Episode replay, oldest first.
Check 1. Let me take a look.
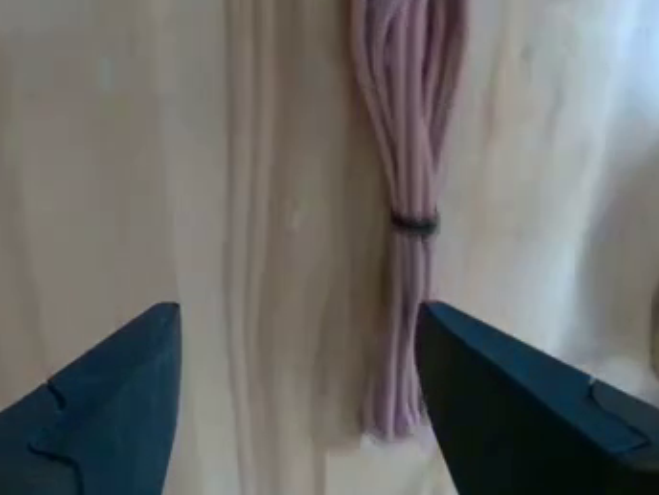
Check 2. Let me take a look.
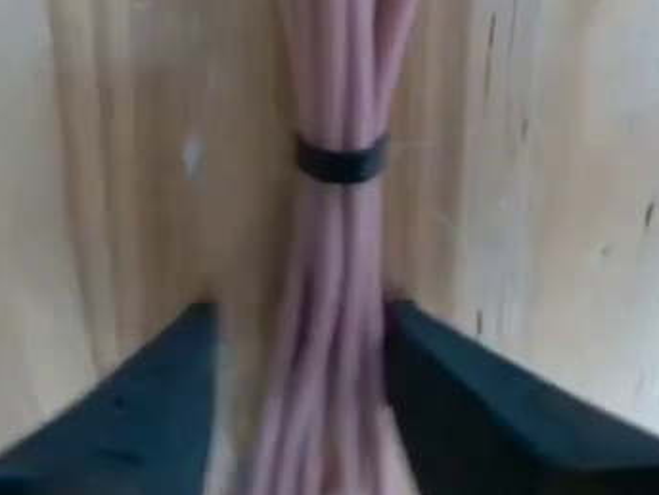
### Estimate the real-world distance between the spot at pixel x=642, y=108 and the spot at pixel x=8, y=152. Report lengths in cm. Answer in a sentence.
The distance is about 8.9 cm.

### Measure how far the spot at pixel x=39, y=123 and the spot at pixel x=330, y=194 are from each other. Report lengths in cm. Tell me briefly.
Close to 4.2 cm.

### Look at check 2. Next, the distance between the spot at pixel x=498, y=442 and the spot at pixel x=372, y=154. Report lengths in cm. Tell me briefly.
Roughly 3.9 cm in a straight line.

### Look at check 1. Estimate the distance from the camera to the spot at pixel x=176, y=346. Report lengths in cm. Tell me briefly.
Roughly 9.7 cm.

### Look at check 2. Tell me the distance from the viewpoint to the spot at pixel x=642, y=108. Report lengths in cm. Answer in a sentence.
Its depth is about 9.1 cm.

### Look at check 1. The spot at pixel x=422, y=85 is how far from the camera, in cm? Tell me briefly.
About 16.8 cm from the camera.

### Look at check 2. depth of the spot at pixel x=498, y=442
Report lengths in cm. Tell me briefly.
6.9 cm.

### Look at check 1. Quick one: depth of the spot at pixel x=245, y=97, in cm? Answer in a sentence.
It's roughly 15.7 cm from the lens.

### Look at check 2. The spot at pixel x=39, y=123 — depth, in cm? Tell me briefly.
About 8.1 cm from the camera.

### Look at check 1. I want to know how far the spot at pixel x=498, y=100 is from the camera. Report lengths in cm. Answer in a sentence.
I'd estimate 18.7 cm.

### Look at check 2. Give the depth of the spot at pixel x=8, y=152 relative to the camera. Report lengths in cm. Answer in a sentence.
That's 8.3 cm.

